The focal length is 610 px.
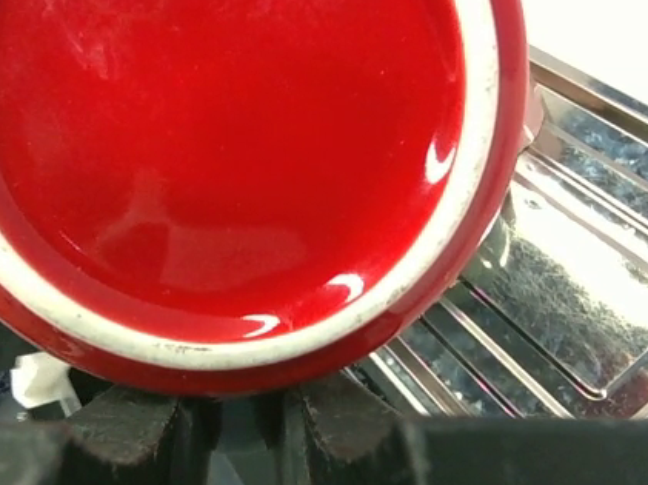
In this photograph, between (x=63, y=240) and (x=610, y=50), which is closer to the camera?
(x=63, y=240)

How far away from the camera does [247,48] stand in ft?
0.274

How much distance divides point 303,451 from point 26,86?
60mm

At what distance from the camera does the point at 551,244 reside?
452 millimetres

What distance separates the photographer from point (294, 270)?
0.290 ft

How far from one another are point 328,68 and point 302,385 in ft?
0.155

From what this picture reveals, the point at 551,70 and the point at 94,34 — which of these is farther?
the point at 551,70

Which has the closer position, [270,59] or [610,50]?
[270,59]

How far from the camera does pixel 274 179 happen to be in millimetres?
87

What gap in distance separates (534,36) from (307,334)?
1.609ft

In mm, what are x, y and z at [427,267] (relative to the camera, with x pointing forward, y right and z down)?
(88, 14, 3)

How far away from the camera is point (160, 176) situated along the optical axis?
84 millimetres

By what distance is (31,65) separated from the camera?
0.253ft

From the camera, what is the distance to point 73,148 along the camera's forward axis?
8.0 cm

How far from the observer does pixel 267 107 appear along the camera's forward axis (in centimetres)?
8.5

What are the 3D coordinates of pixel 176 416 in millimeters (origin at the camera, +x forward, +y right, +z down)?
(80, -20, 23)

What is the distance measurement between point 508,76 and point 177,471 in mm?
70

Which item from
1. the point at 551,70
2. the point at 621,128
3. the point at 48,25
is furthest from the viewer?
the point at 551,70

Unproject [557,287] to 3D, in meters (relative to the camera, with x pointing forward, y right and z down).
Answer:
(0.441, 0.161, 0.031)

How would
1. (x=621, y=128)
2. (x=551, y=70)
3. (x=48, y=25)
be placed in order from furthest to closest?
(x=551, y=70), (x=621, y=128), (x=48, y=25)

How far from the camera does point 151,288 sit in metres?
0.084

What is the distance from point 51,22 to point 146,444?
5.6 cm
